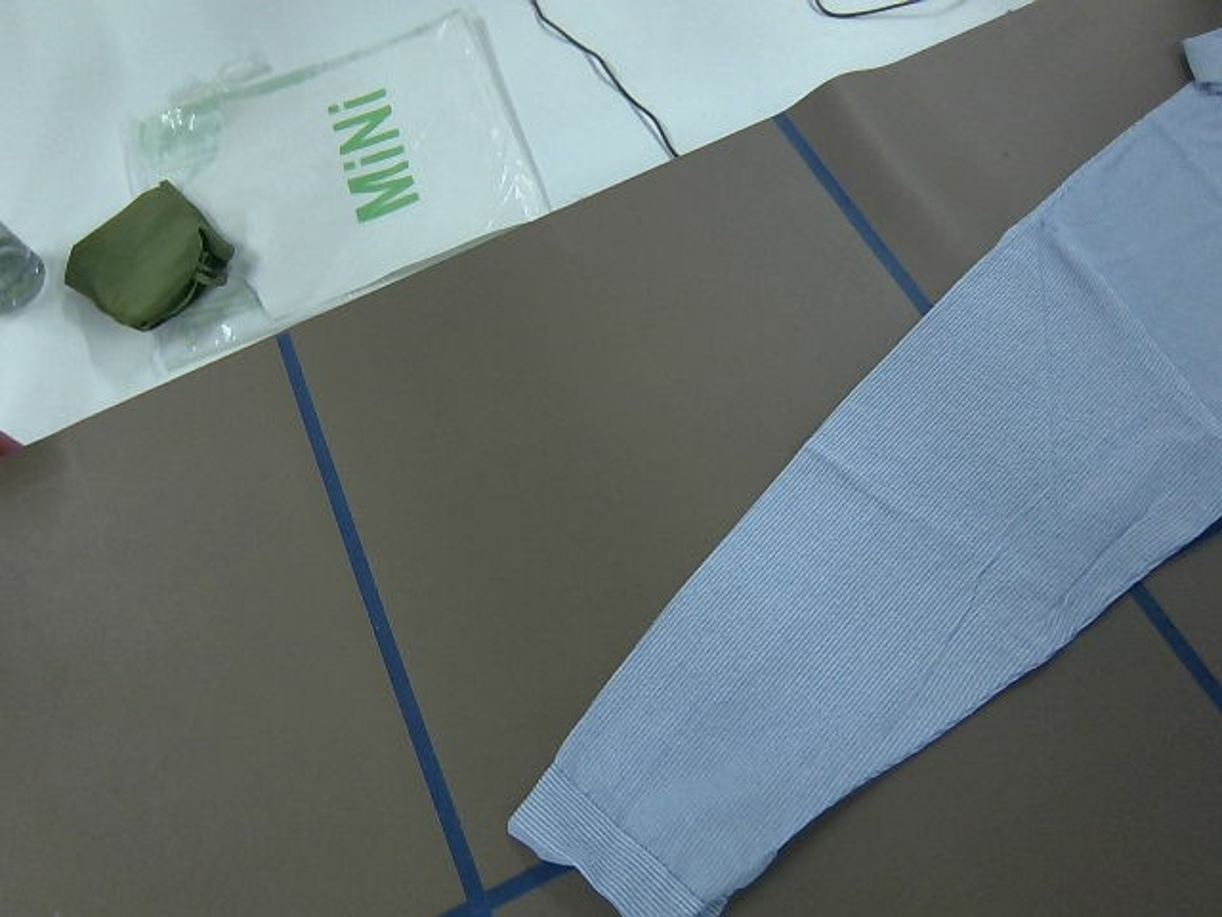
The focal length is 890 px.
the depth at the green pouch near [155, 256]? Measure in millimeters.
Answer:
756 mm
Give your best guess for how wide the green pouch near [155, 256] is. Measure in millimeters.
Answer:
116 mm
